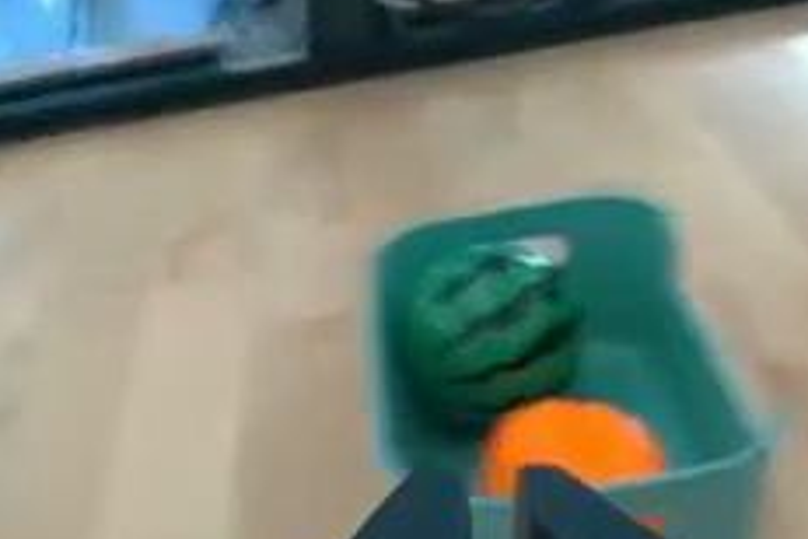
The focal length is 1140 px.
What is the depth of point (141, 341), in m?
0.475
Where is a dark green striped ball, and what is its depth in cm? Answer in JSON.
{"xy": [491, 316], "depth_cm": 34.4}
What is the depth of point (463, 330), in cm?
34.5
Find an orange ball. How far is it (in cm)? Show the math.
Position in the image: (575, 435)
Endpoints: (484, 452), (651, 434)
Size in the image = √((651 - 484)² + (452 - 434)²) = 168 px
True size ≈ 4.6 cm
Distance = focal length · true size / size in the image = 1140 · 4.6 / 168 = 31.2 cm
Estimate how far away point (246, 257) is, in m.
0.523
